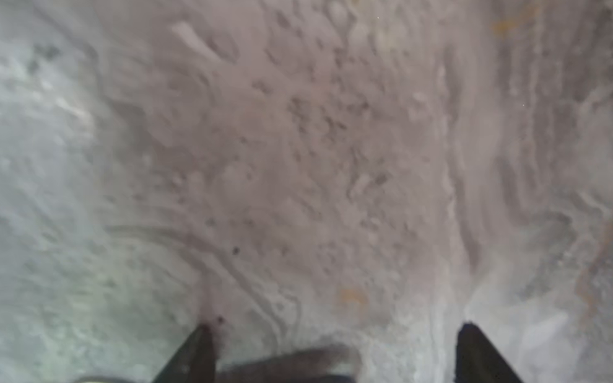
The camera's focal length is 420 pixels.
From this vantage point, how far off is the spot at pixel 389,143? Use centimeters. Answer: 8.2 centimeters
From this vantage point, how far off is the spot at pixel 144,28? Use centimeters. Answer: 6.3 centimeters
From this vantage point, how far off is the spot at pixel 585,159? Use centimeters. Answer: 9.3 centimeters
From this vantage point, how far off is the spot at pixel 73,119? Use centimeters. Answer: 7.0 centimeters
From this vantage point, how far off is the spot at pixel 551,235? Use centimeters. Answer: 10.6 centimeters
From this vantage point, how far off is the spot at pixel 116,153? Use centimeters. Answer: 7.4 centimeters
